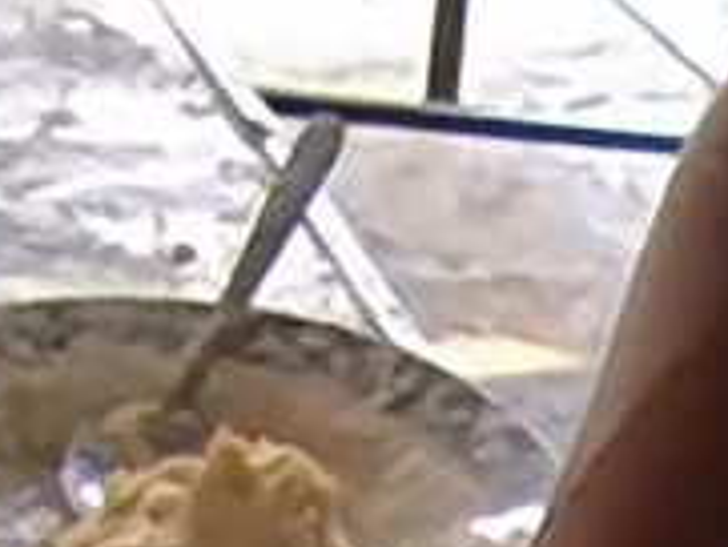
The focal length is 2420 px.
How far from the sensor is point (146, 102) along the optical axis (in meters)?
0.92

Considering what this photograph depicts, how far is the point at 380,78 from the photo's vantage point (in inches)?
106.35

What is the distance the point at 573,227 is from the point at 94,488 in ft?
6.06

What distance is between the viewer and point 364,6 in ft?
8.96

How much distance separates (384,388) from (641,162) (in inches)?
76.13

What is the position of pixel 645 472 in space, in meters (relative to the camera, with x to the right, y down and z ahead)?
(0.044, 0.031, 0.382)

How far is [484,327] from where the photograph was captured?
2.20m

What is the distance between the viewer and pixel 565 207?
8.105ft

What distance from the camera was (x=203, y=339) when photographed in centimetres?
67.5

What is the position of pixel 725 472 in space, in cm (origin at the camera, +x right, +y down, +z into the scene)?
(5.5, 3.1, 37.9)

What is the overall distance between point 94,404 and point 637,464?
30.1 centimetres

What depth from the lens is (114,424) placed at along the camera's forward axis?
0.66 metres

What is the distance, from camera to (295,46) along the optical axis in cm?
270.5

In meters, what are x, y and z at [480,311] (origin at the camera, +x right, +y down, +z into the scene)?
(0.106, 0.035, 2.234)

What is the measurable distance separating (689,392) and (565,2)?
7.563 feet

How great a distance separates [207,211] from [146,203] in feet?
0.07

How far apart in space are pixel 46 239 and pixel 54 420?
15.8 cm

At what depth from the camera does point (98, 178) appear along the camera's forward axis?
854 millimetres
